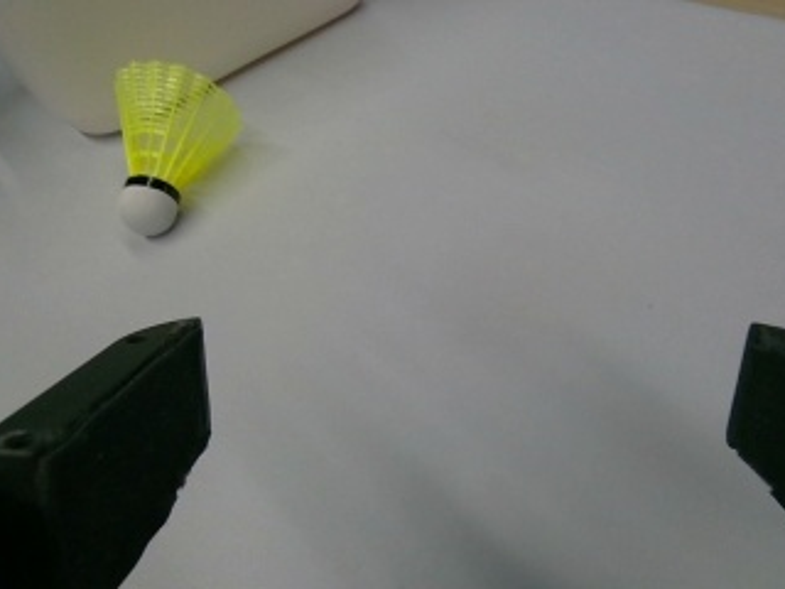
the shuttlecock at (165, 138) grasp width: 5cm
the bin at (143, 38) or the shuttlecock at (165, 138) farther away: The bin
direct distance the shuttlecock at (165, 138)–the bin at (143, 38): 10cm
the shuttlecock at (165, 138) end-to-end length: 7cm
